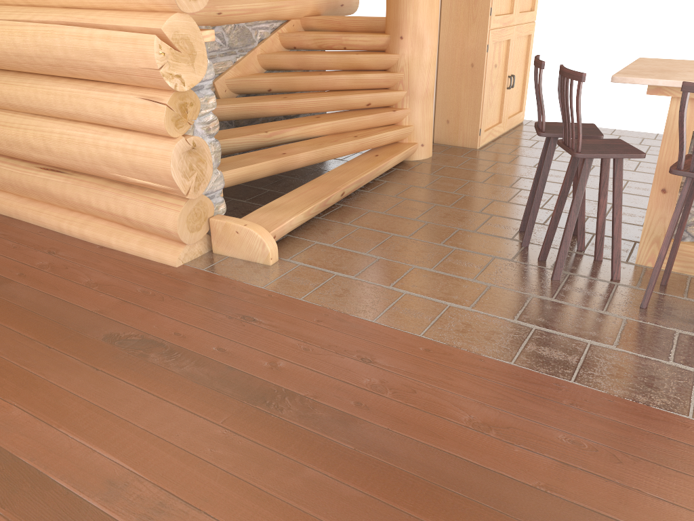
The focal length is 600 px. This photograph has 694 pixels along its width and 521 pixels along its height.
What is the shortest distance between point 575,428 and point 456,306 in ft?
3.77

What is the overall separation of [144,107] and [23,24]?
44.5 inches

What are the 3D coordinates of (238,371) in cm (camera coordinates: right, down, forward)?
(-55, 56, 305)

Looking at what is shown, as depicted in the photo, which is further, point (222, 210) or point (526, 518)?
point (222, 210)

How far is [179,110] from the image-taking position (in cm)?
384

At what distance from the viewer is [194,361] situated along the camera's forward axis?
10.2 feet

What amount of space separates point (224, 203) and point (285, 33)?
2808 millimetres

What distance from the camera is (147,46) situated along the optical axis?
3.55m

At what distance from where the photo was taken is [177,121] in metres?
3.84

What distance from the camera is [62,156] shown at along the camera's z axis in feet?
14.6

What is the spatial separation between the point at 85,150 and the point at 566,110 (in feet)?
10.7

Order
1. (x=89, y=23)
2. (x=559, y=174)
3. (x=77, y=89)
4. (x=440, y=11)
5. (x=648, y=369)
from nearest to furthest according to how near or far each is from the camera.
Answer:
(x=648, y=369)
(x=89, y=23)
(x=77, y=89)
(x=559, y=174)
(x=440, y=11)

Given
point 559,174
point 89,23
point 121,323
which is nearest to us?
point 121,323

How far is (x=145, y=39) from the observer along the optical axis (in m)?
3.55

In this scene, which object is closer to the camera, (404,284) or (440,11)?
(404,284)

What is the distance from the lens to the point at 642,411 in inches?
108

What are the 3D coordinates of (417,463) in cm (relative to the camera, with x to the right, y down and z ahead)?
(29, 83, 245)

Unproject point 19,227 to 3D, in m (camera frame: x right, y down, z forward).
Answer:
(-2.64, -0.27, 4.86)

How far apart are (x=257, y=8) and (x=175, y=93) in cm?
263

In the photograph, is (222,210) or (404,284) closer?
(404,284)

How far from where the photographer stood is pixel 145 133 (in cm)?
400

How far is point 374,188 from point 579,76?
101 inches

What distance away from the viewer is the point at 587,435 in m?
2.60
